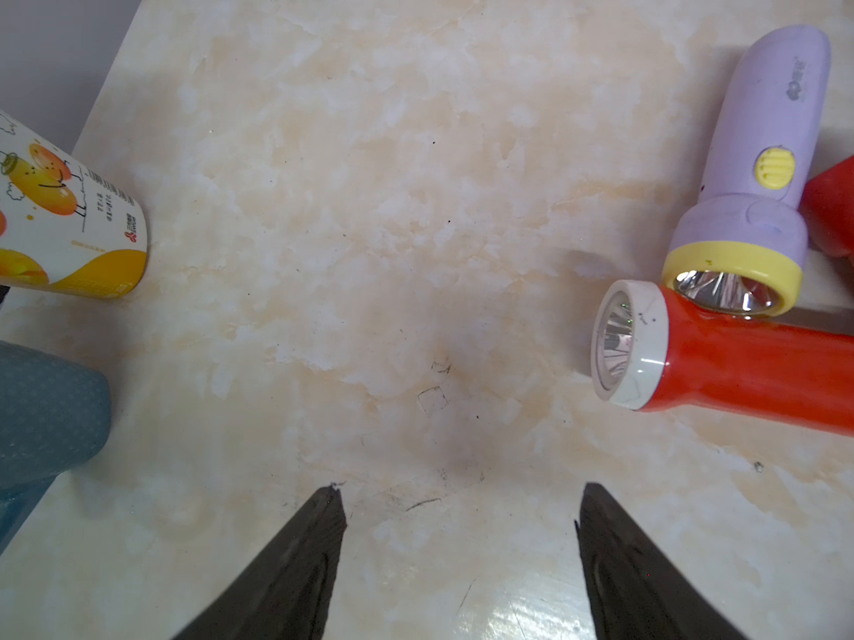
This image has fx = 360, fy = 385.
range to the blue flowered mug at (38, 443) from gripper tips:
19.6 centimeters
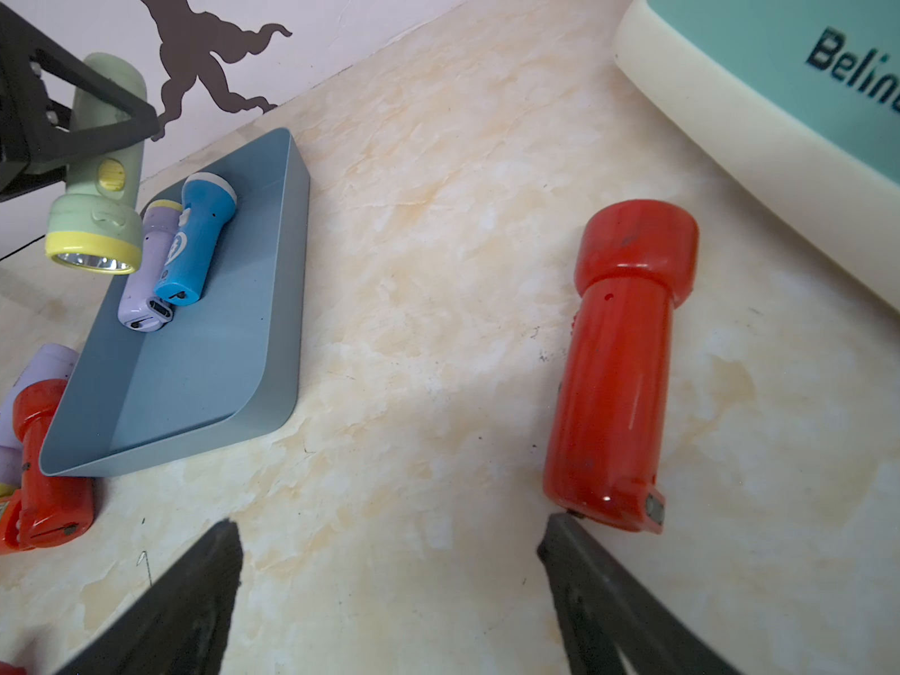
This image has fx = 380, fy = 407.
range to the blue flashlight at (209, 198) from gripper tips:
35.0 centimeters
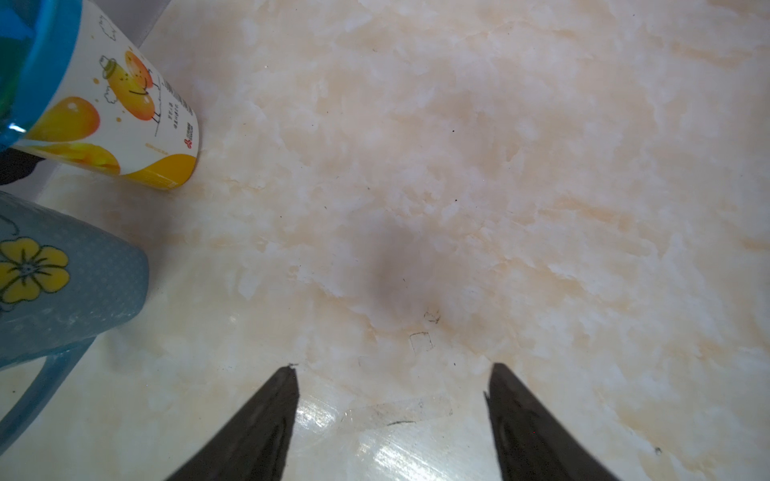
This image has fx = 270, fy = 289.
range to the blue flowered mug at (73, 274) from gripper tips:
15.4 centimeters
